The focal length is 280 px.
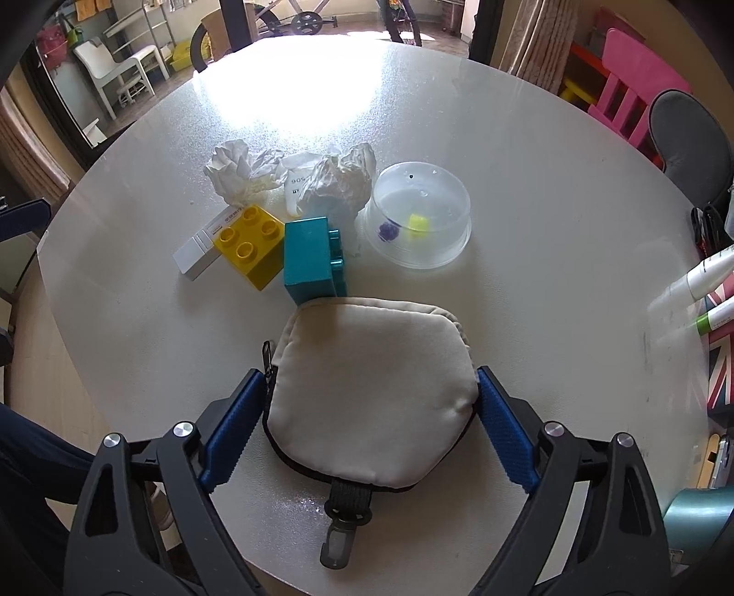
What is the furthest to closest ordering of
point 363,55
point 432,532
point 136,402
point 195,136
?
1. point 363,55
2. point 195,136
3. point 136,402
4. point 432,532

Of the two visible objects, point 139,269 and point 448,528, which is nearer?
point 448,528

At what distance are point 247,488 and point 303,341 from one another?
78 mm

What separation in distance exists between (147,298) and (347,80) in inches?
10.65

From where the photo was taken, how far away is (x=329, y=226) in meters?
0.124

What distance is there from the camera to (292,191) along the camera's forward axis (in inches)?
6.05

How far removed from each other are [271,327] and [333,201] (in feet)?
0.216

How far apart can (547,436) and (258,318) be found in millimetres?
131

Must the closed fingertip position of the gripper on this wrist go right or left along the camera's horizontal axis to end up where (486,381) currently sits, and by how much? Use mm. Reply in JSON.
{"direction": "right", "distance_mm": 45}

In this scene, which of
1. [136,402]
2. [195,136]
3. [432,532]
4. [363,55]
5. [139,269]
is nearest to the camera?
[432,532]

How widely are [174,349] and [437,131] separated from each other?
23.4 cm

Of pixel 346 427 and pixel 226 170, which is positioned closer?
pixel 346 427

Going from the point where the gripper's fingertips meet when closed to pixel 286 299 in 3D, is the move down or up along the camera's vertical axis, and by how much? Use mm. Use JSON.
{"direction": "up", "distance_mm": 35}

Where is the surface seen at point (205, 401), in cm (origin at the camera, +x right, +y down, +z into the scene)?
(-7.9, 5.1, 11.6)

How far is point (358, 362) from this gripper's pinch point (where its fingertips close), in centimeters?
2.9

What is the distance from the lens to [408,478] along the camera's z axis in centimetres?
8.9

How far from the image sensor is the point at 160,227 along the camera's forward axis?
15.9cm

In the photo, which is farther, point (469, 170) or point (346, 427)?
point (469, 170)

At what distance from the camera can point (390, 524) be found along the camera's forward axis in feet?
0.309

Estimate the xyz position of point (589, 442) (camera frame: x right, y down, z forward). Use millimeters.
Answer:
(71, 46, 59)

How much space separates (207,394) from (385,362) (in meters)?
0.090

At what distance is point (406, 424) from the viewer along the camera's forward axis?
0.313ft

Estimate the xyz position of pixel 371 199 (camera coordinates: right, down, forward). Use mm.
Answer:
(2, -50, 137)

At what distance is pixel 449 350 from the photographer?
10.3 centimetres

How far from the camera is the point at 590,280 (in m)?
0.138

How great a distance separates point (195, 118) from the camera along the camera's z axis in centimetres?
21.9

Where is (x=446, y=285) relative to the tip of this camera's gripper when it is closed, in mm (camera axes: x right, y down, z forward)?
(39, -43, 9)
